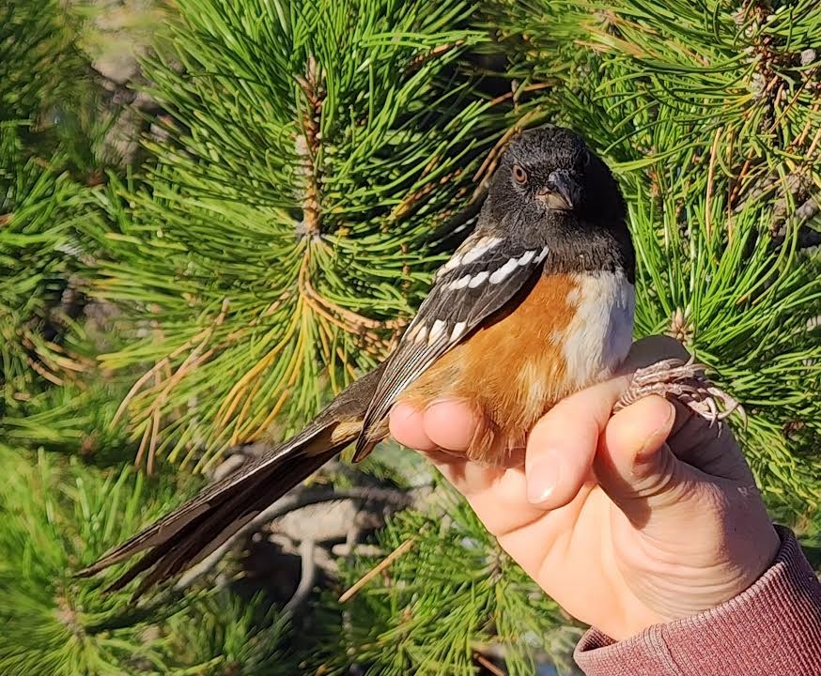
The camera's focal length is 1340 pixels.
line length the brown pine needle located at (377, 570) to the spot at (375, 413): 6.6 cm
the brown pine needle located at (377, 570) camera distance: 37.9 cm
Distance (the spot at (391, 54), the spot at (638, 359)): 9.3 cm
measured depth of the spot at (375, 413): 33.2 cm
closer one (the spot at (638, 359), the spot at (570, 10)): the spot at (638, 359)
